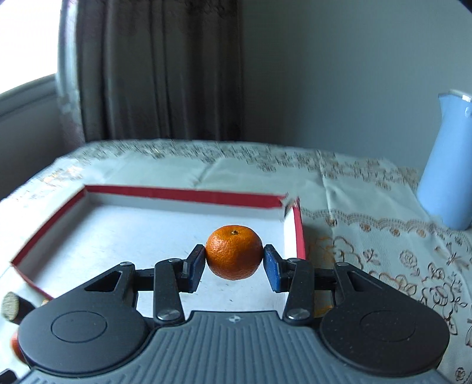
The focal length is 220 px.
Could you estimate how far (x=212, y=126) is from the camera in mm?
1118

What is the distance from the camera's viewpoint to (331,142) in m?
0.95

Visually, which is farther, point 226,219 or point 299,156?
point 299,156

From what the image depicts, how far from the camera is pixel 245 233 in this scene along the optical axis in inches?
5.13

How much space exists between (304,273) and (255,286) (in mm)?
127

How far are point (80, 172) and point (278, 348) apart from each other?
52.2 cm

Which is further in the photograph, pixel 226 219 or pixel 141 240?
pixel 226 219

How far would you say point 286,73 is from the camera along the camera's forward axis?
929 mm

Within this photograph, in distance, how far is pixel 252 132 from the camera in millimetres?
1200

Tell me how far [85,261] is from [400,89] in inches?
42.94

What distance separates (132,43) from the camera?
58.6 cm

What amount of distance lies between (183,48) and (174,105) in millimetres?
246

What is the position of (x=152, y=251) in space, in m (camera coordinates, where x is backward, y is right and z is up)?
(-0.232, -0.091, -0.062)

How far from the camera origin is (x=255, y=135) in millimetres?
1197

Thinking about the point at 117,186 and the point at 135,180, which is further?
the point at 135,180

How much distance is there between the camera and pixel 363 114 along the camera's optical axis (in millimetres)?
792

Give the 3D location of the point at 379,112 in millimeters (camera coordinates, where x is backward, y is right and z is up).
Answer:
(-746, 620, 358)
